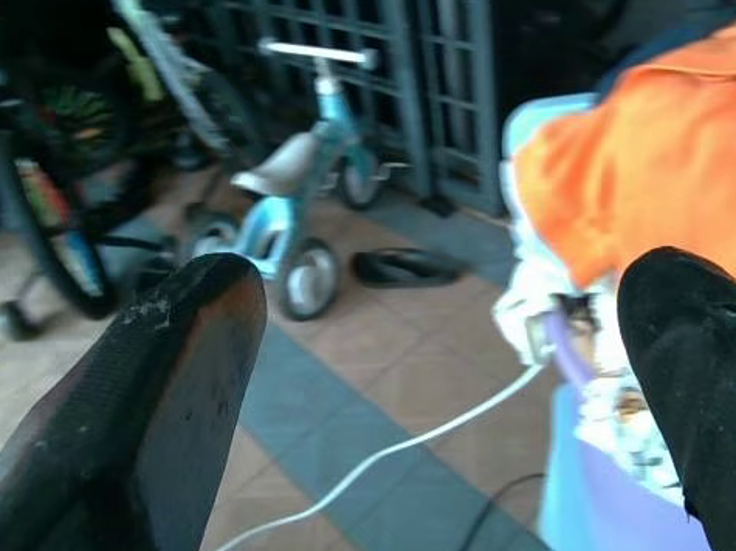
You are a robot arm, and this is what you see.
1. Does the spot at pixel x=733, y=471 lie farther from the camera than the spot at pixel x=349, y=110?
nope
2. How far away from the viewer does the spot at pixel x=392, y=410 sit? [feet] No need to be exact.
roughly 4 ft
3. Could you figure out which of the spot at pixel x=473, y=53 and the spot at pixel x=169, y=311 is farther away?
the spot at pixel x=473, y=53
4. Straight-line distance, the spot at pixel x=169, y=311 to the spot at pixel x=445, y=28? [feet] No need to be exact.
roughly 4 ft
